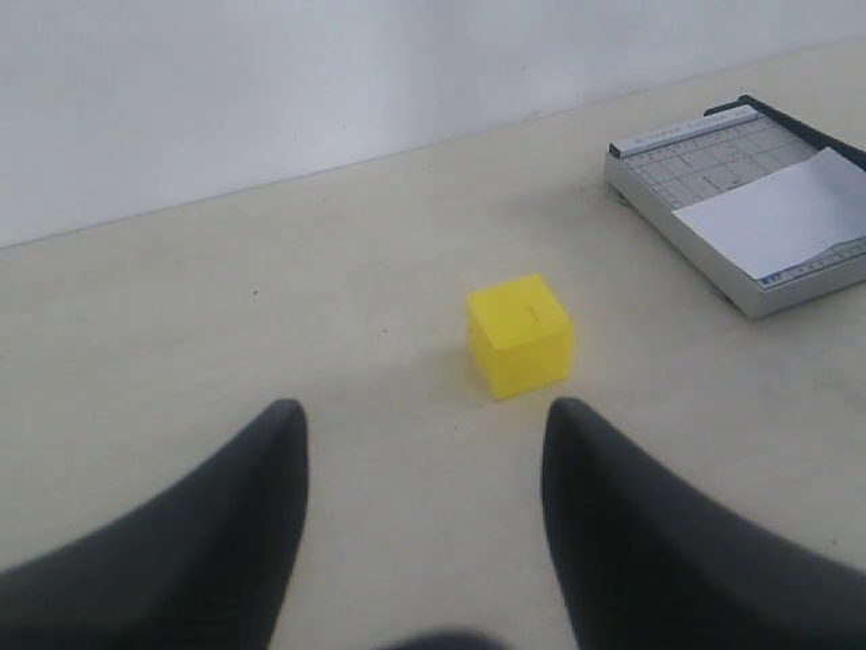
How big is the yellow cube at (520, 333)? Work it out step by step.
Real size ~ 8.2 cm
Opposite edges: (504, 283), (537, 386)
Size in pixels = sqrt((537 - 504)**2 + (386 - 283)**2) = 108 px
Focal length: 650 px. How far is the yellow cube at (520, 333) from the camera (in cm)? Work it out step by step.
Distance from the camera = focal length * real size / size in pixels = 650 * 8.2 / 108 = 49.4 cm
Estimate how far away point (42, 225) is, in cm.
67.0
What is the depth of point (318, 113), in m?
0.684
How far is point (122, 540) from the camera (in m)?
0.077
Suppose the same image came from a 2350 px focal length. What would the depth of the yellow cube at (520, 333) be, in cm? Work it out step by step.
Distance from the camera = focal length * real size / size in pixels = 2350 * 8.2 / 108 = 178.4 cm
